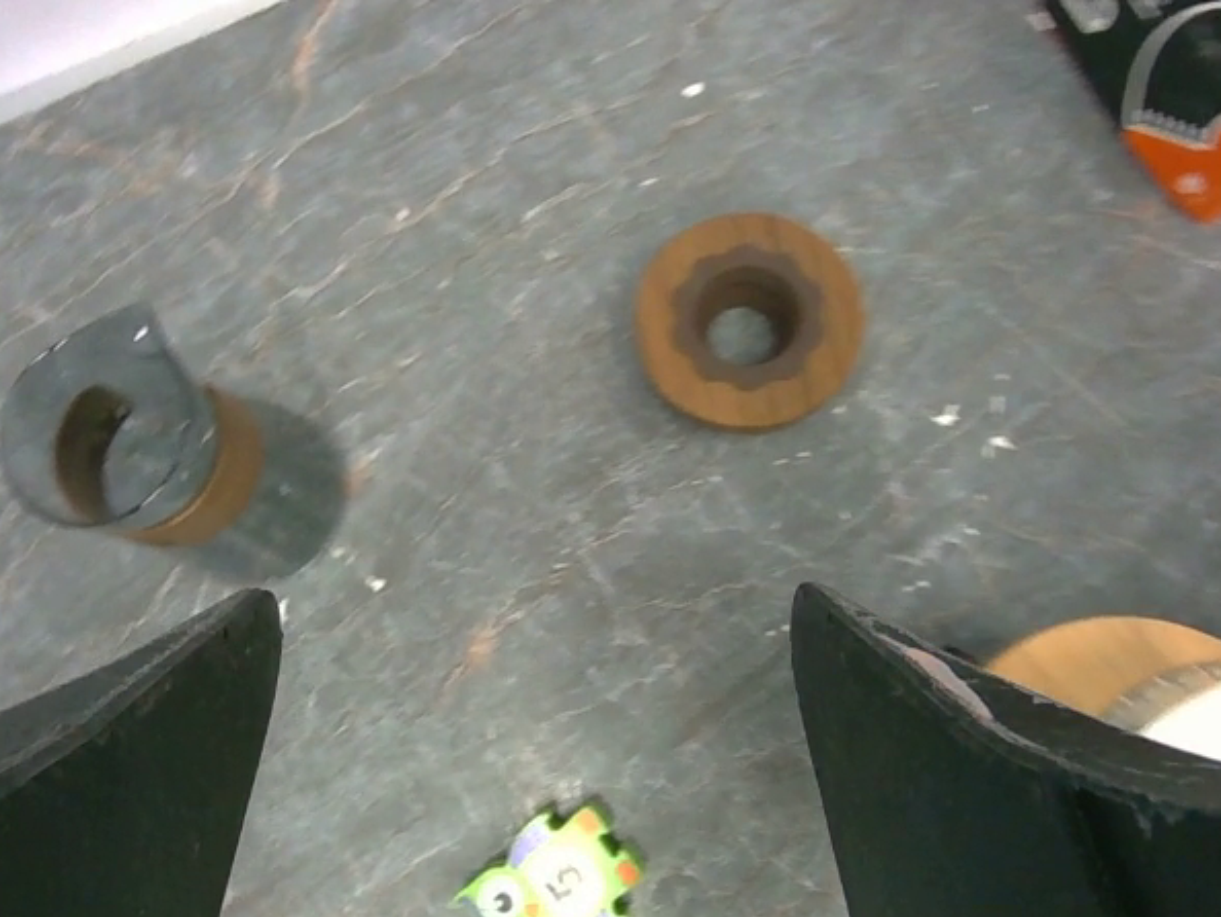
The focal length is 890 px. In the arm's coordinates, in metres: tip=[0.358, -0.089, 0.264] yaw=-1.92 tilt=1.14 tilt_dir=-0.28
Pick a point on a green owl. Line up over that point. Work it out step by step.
Green owl: pixel (549, 899)
Where the gripper would land: (617, 682)
Gap right in the picture ≈ -0.029 m
Gap up in the picture ≈ -0.086 m
Picture right, in the arm's axes = (cos(yaw), sin(yaw)) = (cos(-1.92), sin(-1.92)) = (-0.342, -0.940)
Picture up, in the arm's axes = (-sin(yaw), cos(yaw)) = (0.940, -0.342)
Move = gap right × picture right + gap up × picture up = -0.029 × (-0.342, -0.940) + (-0.086) × (0.940, -0.342) = (-0.071, 0.057) m
Goal = tip + move = (0.358, -0.089) + (-0.071, 0.057) = (0.287, -0.032) m
Distance to move = √((-0.071)² + 0.057²) = 0.091 m
Lined up to begin with (within 0.02 m)? 0.091 ≥ 0.02, so no
